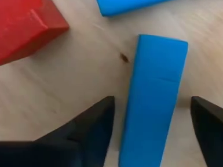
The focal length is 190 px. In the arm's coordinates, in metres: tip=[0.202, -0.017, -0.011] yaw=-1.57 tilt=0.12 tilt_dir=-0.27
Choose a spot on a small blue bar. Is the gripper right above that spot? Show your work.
Small blue bar: at (154, 101)
Going straight down, the gripper lands at: (153, 102)
Offset right in the image ≈ 0.000 m
Offset up in the image ≈ 0.005 m
Image right, in the arm's axes = (cos(yaw), sin(yaw)) = (cos(-1.57), sin(-1.57)) = (0.001, -1.000)
Image up, in the arm's axes = (-sin(yaw), cos(yaw)) = (1.000, 0.001)
Move = offset right * image right + offset up * image up = 0.000 * (0.001, -1.000) + 0.005 * (1.000, 0.001) = (0.005, 0.000) m
Goal = tip + move = (0.202, -0.017) + (0.005, 0.000) = (0.207, -0.017) m
Distance to move = sqrt(0.005^2 + 0.000^2) = 0.005 m
Lined up (within 0.02 m)? 0.005 < 0.02, so yes
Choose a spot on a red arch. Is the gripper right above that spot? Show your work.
Red arch: at (9, 14)
Going straight down, the gripper lands at: (153, 102)
Offset right in the image ≈ -0.064 m
Offset up in the image ≈ 0.048 m
Image right, in the arm's axes = (cos(yaw), sin(yaw)) = (cos(-1.57), sin(-1.57)) = (0.001, -1.000)
Image up, in the arm's axes = (-sin(yaw), cos(yaw)) = (1.000, 0.001)
Move = offset right * image right + offset up * image up = -0.064 * (0.001, -1.000) + 0.048 * (1.000, 0.001) = (0.048, 0.064) m
Goal = tip + move = (0.202, -0.017) + (0.048, 0.064) = (0.250, 0.047) m
Distance to move = sqrt(0.048^2 + 0.064^2) = 0.080 m
Lined up (within 0.02 m)? 0.080 >= 0.02, so no
